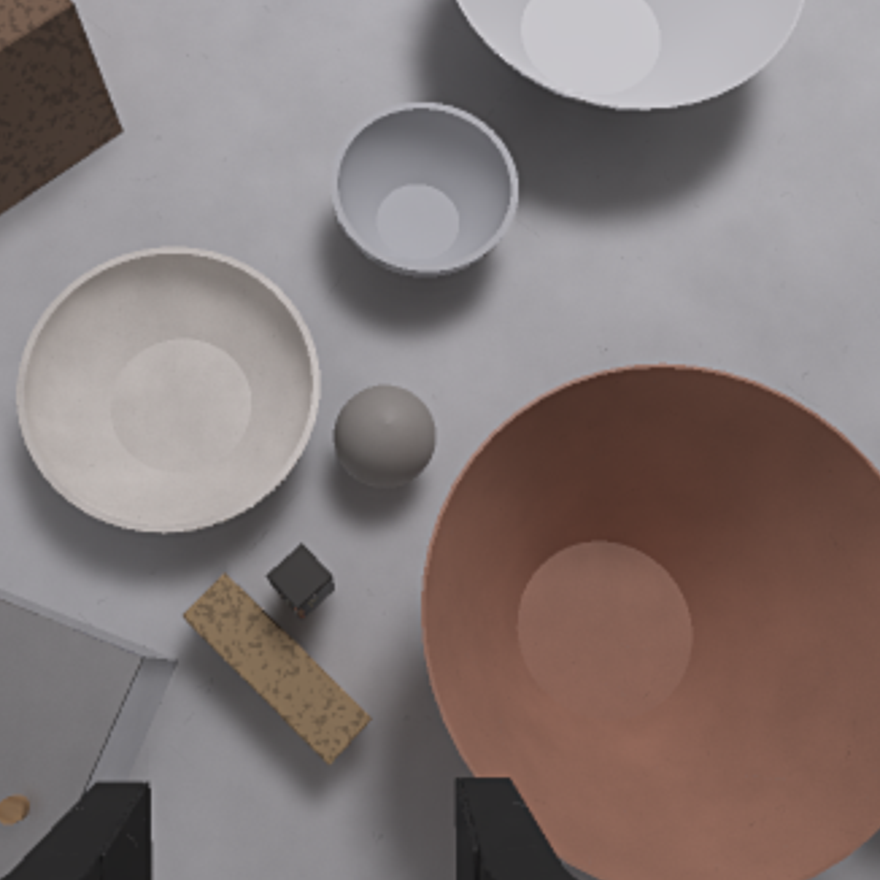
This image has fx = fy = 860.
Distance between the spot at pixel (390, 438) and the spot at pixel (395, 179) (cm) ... 14.0 cm
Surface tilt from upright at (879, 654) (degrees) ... 27°
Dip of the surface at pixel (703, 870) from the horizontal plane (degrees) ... 65°
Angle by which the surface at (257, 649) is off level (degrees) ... 0°
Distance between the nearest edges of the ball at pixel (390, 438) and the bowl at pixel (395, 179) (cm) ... 4.9 cm
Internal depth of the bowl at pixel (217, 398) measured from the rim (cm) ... 2.7 cm
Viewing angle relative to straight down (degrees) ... 17°
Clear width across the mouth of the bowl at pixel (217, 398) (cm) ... 11.6 cm
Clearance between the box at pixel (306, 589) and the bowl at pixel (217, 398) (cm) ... 2.7 cm
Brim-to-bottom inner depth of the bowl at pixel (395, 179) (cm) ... 3.1 cm
